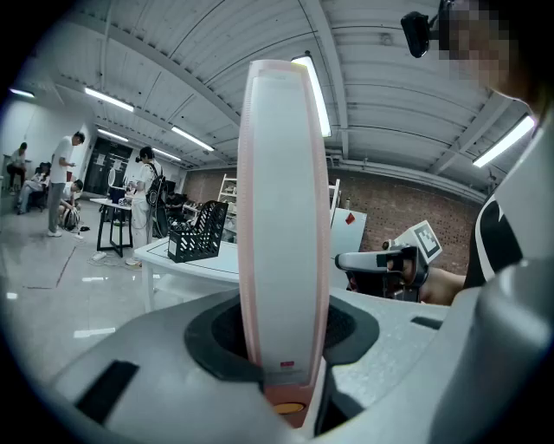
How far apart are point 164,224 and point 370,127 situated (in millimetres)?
3661

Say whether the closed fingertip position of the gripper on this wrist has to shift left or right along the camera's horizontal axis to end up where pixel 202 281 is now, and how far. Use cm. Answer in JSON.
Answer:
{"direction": "left", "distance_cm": 33.4}

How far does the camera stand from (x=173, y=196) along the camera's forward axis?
386.6cm

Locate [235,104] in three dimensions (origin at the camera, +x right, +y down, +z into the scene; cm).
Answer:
(-78.1, -215.2, 188.3)

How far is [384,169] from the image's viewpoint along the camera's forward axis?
2075 mm

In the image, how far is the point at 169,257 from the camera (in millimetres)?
501

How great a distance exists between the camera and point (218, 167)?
4.790m

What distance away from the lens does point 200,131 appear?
2901 millimetres

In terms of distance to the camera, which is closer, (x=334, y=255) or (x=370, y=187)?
(x=334, y=255)

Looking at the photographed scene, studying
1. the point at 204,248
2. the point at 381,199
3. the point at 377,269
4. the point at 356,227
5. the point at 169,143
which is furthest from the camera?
the point at 169,143

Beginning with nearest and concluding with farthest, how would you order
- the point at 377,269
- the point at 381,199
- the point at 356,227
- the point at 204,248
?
the point at 377,269 → the point at 204,248 → the point at 356,227 → the point at 381,199

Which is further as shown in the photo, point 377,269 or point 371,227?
point 371,227

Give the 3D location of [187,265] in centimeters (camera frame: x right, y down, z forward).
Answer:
(-40.4, 19.9, 49.8)

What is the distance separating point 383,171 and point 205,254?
3.132 meters

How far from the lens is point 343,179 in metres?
2.752

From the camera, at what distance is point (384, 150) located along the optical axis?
2004mm

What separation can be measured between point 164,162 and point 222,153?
294.8 centimetres

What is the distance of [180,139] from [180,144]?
18.89 inches

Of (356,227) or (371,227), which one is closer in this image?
(356,227)

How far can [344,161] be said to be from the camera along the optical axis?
2430mm

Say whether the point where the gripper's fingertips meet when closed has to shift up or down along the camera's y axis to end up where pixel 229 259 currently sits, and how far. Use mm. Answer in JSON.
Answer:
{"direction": "down", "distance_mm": 179}

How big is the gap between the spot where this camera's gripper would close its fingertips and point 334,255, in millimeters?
2290

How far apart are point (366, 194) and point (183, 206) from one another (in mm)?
6102

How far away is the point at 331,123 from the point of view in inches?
75.19

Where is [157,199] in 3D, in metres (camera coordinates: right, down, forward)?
(-1.670, -0.305, 1.430)

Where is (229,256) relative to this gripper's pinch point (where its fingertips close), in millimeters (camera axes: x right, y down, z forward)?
(-320, 174, 690)

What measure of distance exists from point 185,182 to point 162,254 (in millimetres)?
7074
